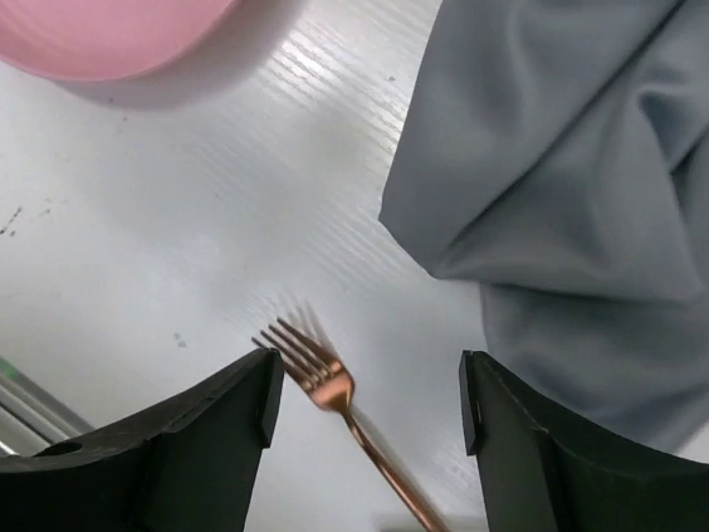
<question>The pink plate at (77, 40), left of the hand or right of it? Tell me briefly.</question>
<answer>Left, I think.</answer>
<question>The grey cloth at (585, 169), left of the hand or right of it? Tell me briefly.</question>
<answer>Right, I think.</answer>
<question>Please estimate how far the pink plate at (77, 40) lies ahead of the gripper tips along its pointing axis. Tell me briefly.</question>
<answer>About 6.8 inches along the axis.</answer>
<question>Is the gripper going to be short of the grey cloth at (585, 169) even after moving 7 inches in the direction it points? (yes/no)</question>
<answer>no</answer>
